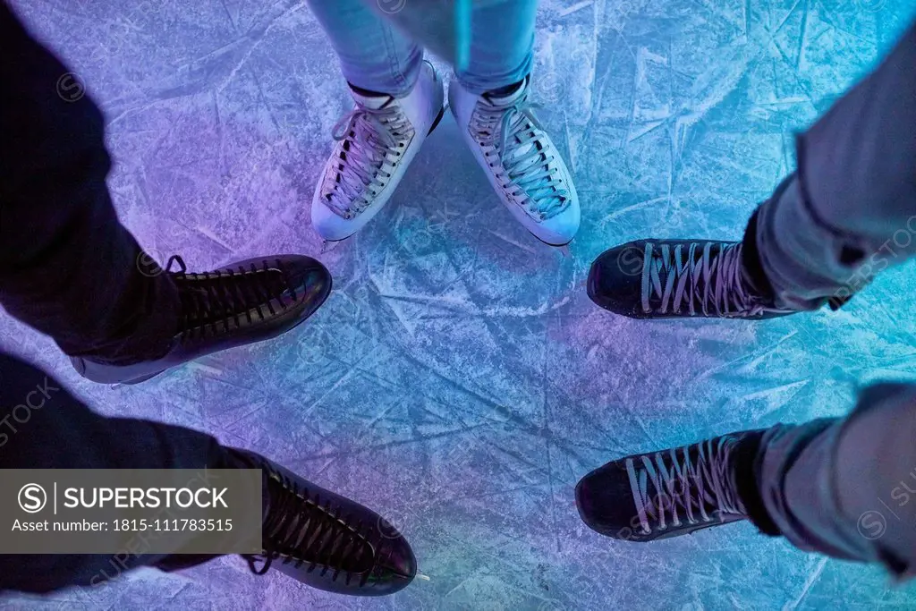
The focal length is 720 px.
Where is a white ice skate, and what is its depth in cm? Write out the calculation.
Location: (374, 156)
Edge pixels: (318, 234), (434, 70)
Span in pixels = √((434 - 318)² + (234 - 70)²) = 201 px
True span ≈ 22.1 cm
Depth = focal length · true span / span in pixels = 720 · 22.1 / 201 = 79.2 cm
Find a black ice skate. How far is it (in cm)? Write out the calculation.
Location: (226, 311)
Edge pixels: (83, 376), (323, 267)
Span in pixels = √((323 - 83)² + (376 - 267)²) = 264 px
True span ≈ 28.9 cm
Depth = focal length · true span / span in pixels = 720 · 28.9 / 264 = 78.8 cm
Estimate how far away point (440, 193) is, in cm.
83.8
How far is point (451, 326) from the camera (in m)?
0.813
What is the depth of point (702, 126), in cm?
83.5
